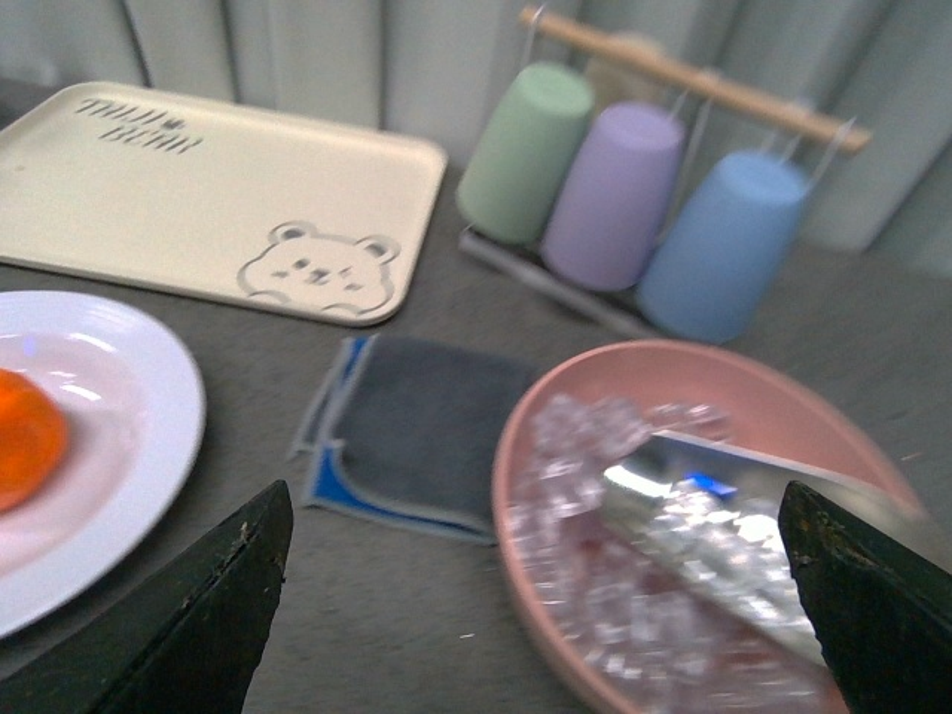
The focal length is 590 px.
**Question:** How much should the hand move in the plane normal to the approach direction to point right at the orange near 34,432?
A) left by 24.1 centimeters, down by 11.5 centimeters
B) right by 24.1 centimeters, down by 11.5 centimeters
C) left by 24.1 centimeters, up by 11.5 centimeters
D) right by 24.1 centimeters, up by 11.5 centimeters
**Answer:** A)

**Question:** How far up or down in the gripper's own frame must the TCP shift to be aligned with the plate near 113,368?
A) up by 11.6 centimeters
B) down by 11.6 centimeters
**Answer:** B)

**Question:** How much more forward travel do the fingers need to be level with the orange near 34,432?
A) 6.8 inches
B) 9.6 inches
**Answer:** A)

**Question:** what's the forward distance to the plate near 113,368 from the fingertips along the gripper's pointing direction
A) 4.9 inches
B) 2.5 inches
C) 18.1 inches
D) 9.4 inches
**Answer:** D)

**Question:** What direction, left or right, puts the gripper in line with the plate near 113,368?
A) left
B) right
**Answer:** A)

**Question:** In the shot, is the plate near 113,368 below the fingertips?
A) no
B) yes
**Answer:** A)

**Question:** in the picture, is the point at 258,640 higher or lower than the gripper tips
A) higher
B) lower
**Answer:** B)

